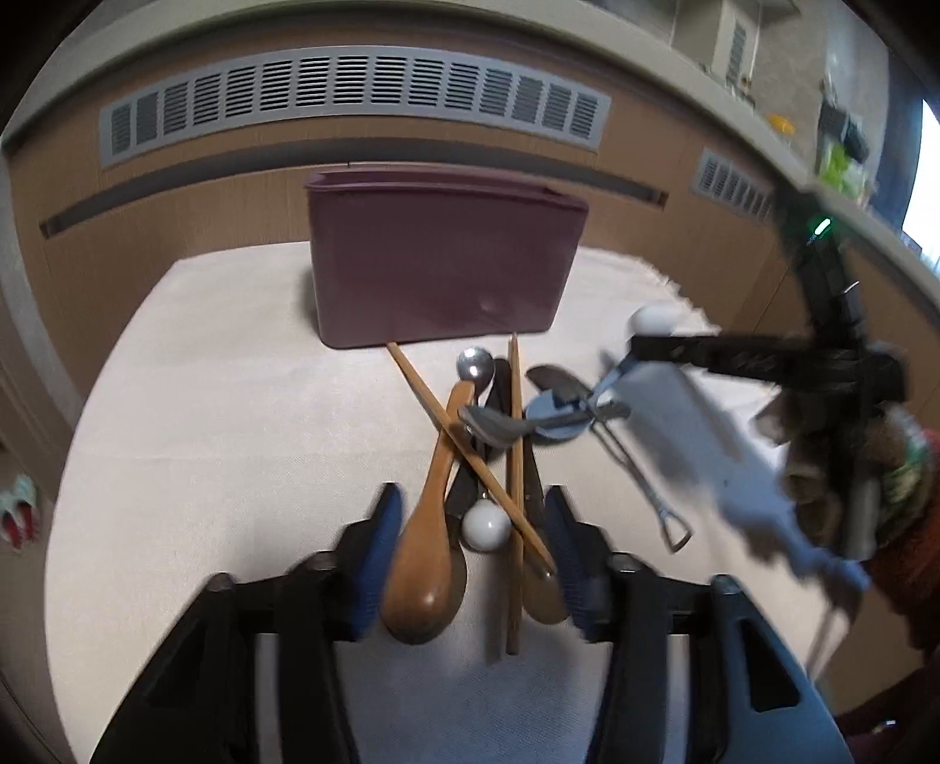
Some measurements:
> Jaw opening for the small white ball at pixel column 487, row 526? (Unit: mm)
Approximately 22 mm.
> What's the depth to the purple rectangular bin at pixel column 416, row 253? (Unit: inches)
Its depth is about 7.6 in.
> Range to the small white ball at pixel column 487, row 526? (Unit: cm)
14.7 cm from the camera.
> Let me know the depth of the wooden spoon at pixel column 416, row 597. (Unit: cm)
About 12.4 cm from the camera.
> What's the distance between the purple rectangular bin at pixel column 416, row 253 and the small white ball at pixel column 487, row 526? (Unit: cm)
About 15.1 cm, straight-line.
